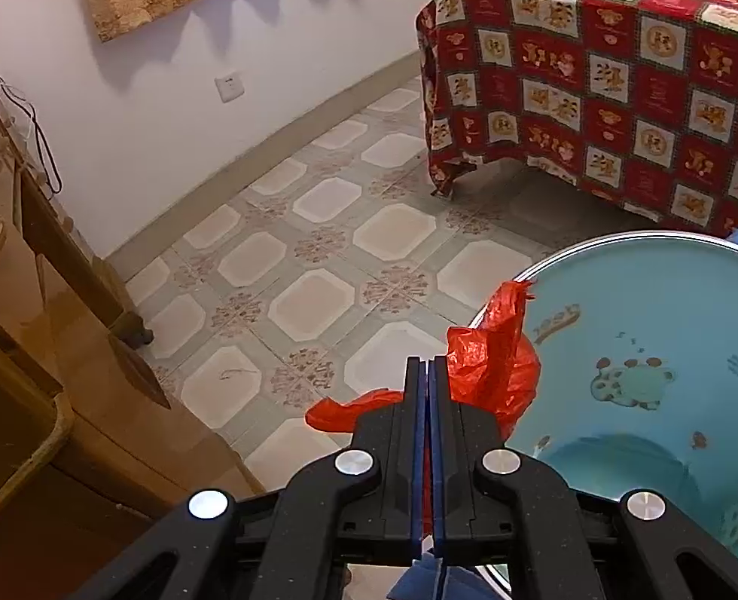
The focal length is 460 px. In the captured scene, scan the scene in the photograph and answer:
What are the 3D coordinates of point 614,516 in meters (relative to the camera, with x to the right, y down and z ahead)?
(0.041, 0.039, 0.067)

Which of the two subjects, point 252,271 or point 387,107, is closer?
point 252,271

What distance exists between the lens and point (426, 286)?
3.512ft

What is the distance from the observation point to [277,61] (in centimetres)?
146.0

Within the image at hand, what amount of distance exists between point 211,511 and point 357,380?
89.8cm

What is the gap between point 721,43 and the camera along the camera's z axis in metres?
0.450

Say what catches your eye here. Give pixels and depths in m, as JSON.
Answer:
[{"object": "red plastic bag", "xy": [500, 350], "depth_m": 0.128}]

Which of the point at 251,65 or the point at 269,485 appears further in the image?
the point at 251,65

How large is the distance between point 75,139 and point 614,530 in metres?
1.498

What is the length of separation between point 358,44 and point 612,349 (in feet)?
5.592

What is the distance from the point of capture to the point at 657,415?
12.78 inches

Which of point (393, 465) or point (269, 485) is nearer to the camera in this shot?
point (393, 465)

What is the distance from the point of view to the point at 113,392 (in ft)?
1.385

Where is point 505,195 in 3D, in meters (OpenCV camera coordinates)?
(0.365, -0.278, 1.187)

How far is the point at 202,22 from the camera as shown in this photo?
121.3 cm

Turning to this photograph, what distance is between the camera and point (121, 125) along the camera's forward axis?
121.3 centimetres

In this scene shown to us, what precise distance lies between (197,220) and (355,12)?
38.72 inches

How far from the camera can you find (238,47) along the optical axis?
52.76 inches
